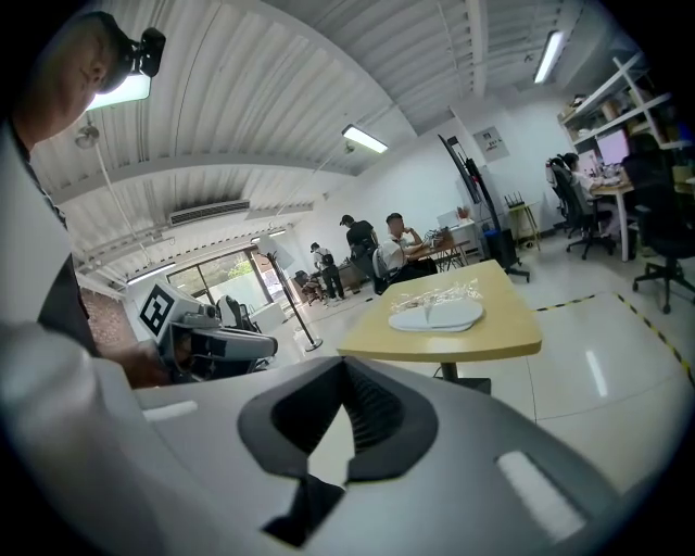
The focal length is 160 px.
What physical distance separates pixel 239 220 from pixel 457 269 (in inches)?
152.21

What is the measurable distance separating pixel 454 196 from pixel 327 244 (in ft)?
12.303

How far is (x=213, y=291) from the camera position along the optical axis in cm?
412.2

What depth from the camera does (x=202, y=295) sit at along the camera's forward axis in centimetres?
394.4

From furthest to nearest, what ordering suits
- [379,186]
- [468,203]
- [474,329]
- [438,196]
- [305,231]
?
[305,231] > [379,186] > [438,196] > [468,203] > [474,329]

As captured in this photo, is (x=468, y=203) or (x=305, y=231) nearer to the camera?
(x=468, y=203)

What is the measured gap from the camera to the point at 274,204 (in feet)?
12.843

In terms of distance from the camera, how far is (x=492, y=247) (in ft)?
6.523

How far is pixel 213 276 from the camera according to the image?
4.182m

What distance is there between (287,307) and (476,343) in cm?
581.8

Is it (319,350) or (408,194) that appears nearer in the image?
(319,350)

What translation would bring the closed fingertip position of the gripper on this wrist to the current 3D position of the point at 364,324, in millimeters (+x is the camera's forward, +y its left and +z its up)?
(578, -84, -151)

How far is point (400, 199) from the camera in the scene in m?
3.444

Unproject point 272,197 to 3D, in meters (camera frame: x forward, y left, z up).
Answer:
(3.501, 1.770, 1.891)

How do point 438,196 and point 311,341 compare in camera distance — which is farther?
point 438,196

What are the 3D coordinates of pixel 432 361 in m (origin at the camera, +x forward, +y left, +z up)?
(0.363, -0.219, -0.215)

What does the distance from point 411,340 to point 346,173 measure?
4230 millimetres

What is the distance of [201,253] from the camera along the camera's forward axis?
3.849 m

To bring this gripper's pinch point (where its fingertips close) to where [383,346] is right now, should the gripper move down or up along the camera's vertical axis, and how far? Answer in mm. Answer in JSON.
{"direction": "down", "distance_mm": 165}

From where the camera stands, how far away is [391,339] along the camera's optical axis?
1.636 ft

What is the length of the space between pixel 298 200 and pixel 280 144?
7.963ft

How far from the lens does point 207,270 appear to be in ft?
13.411

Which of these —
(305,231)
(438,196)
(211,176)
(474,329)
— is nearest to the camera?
(474,329)

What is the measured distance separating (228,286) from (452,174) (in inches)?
253.39

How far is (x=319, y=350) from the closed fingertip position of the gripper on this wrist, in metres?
2.358

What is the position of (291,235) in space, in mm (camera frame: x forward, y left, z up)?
(5807, 2024, 1527)

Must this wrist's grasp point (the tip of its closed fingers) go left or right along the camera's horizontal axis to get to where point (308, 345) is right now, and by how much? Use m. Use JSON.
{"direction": "left", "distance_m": 0.574}
